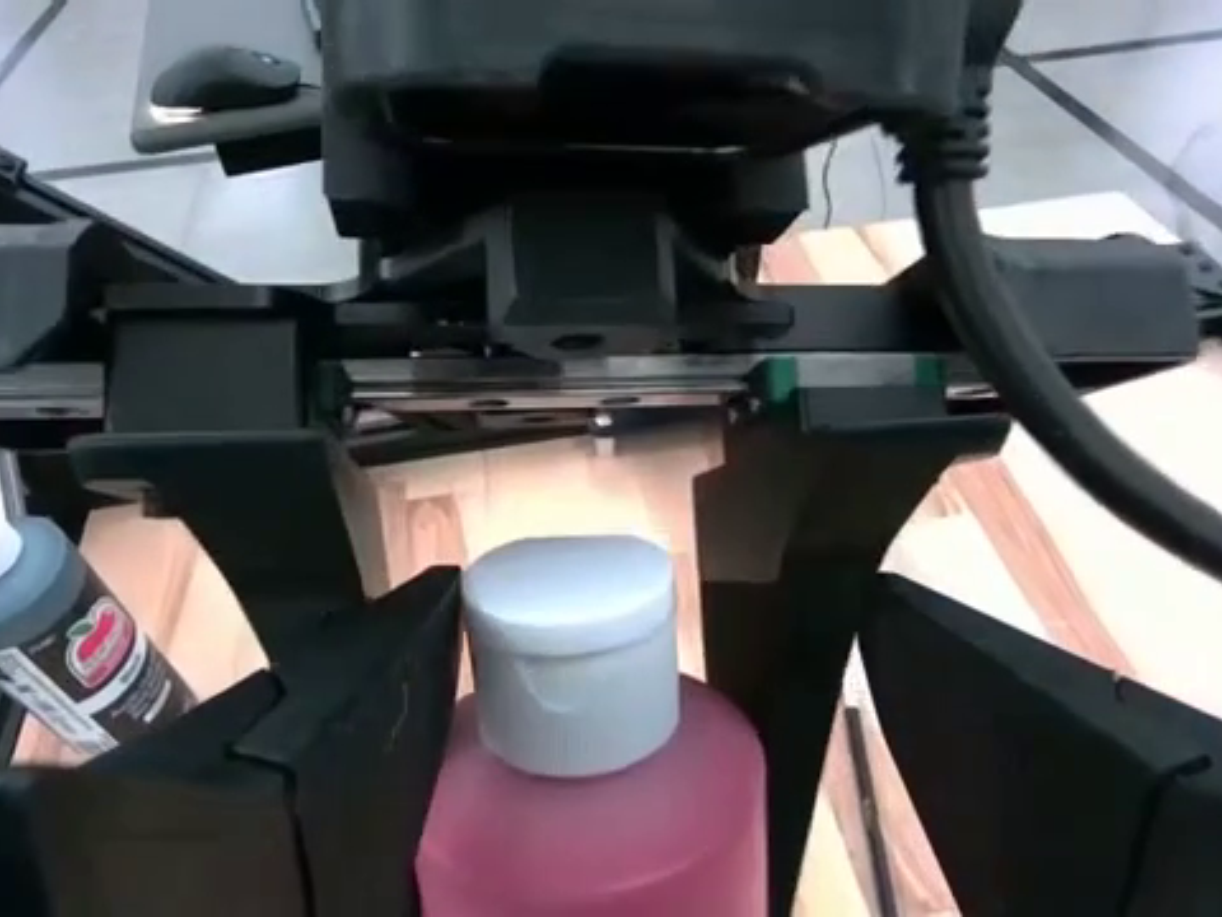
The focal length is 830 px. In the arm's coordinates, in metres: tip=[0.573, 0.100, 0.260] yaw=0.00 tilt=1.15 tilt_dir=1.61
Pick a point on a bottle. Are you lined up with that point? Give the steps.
Bottle: at (584, 790)
Spot straight below the gripper: (667, 603)
Error right in the picture ≈ -0.012 m
Error up in the picture ≈ -0.021 m
Picture right, in the arm's axes = (cos(yaw), sin(yaw)) = (cos(0.00), sin(0.00)) = (1.000, 0.000)
Picture up, in the arm's axes = (-sin(yaw), cos(yaw)) = (0.000, 1.000)
Move = error right × picture right + error up × picture up = -0.012 × (1.000, 0.000) + (-0.021) × (0.000, 1.000) = (-0.012, -0.021) m
Goal = tip + move = (0.573, 0.100) + (-0.012, -0.021) = (0.561, 0.079) m
Length of the move = √((-0.012)² + (-0.021)²) = 0.024 m
Lined up (within 0.02 m)? 0.024 ≥ 0.02, so no
